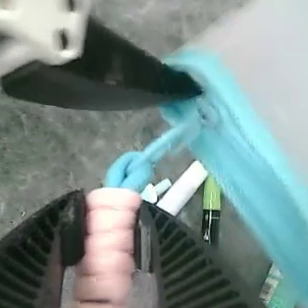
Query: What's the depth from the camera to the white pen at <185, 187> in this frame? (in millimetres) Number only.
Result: 261
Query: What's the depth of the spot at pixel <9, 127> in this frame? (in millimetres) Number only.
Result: 248
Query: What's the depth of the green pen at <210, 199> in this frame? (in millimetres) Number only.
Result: 266
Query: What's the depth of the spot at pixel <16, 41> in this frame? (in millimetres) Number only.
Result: 102
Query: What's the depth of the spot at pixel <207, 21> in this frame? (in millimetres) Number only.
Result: 283
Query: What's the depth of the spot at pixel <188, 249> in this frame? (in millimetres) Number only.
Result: 110
